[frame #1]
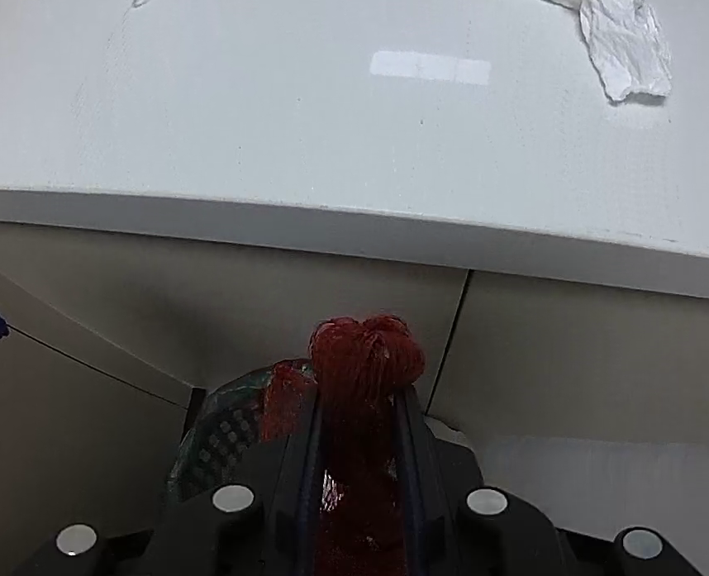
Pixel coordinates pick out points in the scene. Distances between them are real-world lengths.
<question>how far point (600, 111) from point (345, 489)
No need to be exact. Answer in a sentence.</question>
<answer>My estimate is 18 centimeters.</answer>
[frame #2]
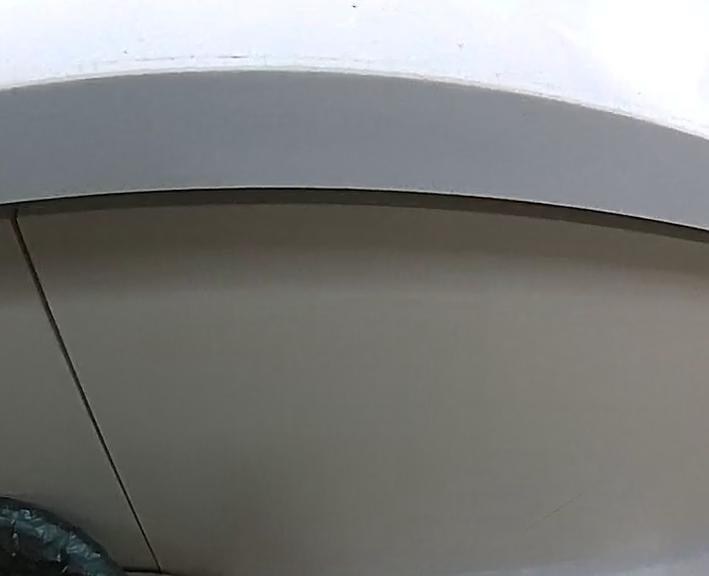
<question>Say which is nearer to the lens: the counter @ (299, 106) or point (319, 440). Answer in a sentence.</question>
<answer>The counter @ (299, 106) sits closer.</answer>
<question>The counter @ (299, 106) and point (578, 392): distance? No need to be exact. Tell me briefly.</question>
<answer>Roughly 24 centimeters.</answer>
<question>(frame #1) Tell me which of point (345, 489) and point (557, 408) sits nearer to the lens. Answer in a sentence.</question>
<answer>Pretty sure it's point (345, 489).</answer>
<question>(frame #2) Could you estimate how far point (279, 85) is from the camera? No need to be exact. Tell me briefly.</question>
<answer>Maybe 14 centimeters.</answer>
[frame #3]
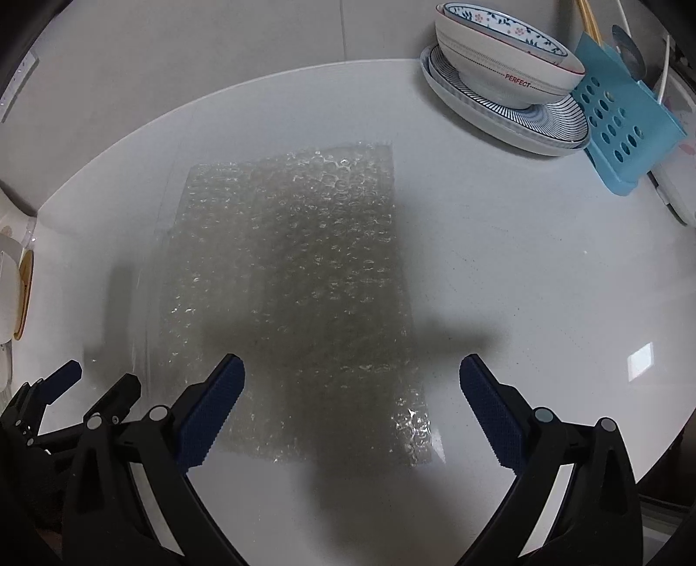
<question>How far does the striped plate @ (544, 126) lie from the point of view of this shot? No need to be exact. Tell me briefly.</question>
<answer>About 18 centimeters.</answer>
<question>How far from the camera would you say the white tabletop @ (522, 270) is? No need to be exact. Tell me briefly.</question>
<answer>Close to 16 centimeters.</answer>
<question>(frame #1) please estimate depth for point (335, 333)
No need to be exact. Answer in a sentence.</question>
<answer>Its depth is about 12 centimeters.</answer>
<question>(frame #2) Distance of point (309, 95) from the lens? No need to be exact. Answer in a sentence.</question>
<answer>The depth is 14 centimeters.</answer>
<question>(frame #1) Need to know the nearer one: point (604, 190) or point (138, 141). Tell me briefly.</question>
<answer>Point (604, 190), it seems.</answer>
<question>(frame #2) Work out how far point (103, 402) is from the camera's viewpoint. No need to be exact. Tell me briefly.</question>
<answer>27 centimeters, roughly.</answer>
